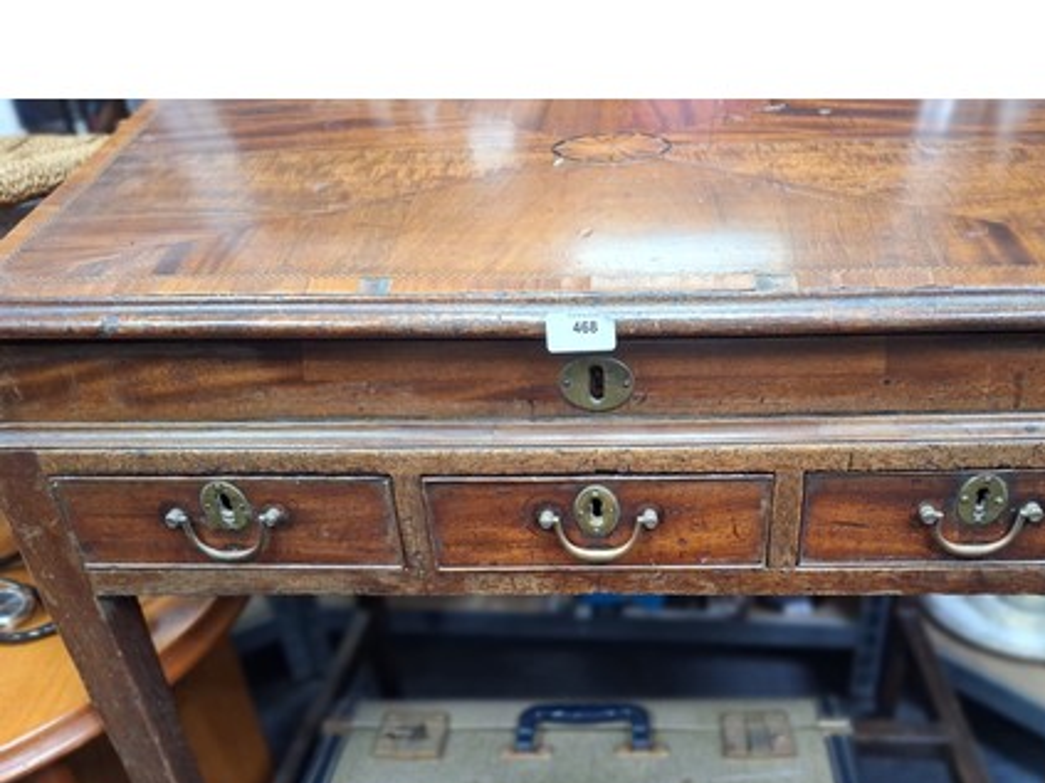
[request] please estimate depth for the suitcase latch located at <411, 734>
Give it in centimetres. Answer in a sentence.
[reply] The z-distance from the camera to the suitcase latch located at <411, 734> is 151.4 centimetres.
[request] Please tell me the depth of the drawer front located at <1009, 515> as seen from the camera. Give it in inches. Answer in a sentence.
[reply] The drawer front located at <1009, 515> is at a depth of 46.0 inches.
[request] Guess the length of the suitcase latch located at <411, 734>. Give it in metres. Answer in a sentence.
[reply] The object referred to as the suitcase latch located at <411, 734> is roughly 0.069 metres long.
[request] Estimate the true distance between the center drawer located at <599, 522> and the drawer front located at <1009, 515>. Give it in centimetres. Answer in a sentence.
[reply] The Euclidean distance from the center drawer located at <599, 522> to the drawer front located at <1009, 515> measures 29.1 centimetres.
